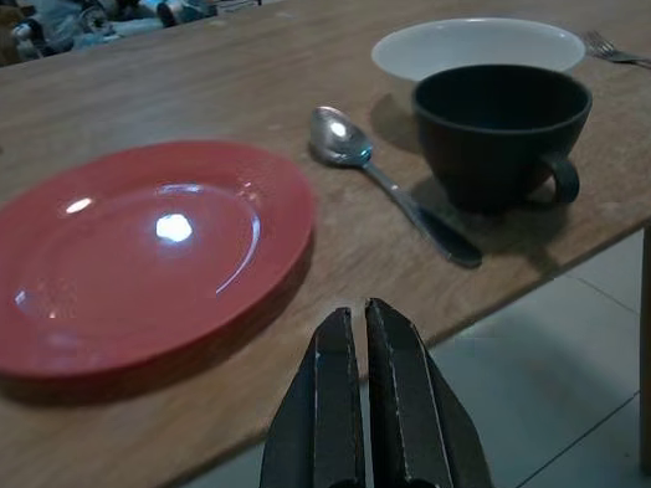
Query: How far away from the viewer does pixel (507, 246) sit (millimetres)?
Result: 279 mm.
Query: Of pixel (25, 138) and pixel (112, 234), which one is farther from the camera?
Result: Pixel (25, 138).
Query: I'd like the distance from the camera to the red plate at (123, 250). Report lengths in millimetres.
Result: 302 mm.
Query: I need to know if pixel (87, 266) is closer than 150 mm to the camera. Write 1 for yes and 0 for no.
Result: 0
